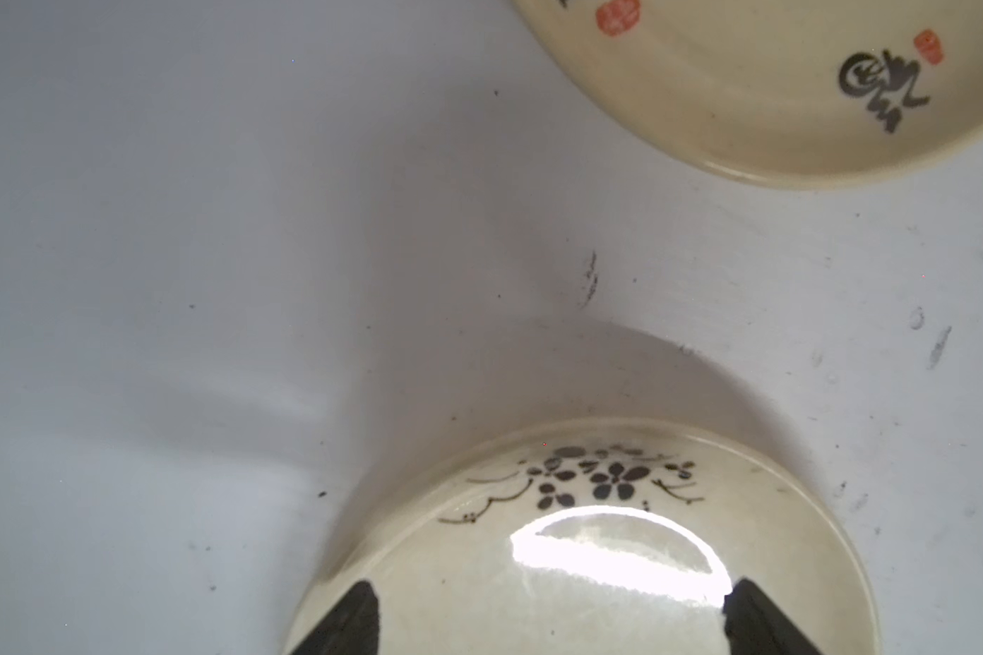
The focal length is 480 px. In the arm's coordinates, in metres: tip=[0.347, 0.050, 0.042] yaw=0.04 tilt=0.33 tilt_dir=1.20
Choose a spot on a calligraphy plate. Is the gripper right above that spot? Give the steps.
Calligraphy plate: pixel (559, 558)
Going straight down, the gripper lands at: (534, 520)
Error right in the image ≈ 0.007 m
Error up in the image ≈ -0.011 m
Image right, in the arm's axes = (cos(yaw), sin(yaw)) = (cos(0.04), sin(0.04)) = (0.999, 0.040)
Image up, in the arm's axes = (-sin(yaw), cos(yaw)) = (-0.040, 0.999)
Move = error right · image right + error up · image up = 0.007 · (0.999, 0.040) + (-0.011) · (-0.040, 0.999) = (0.007, -0.011) m
New position = tip + move = (0.347, 0.050) + (0.007, -0.011) = (0.354, 0.039) m
Length of the move = √(0.007² + (-0.011)²) = 0.013 m
Lined up (within 0.02 m)? 0.013 < 0.02, so yes
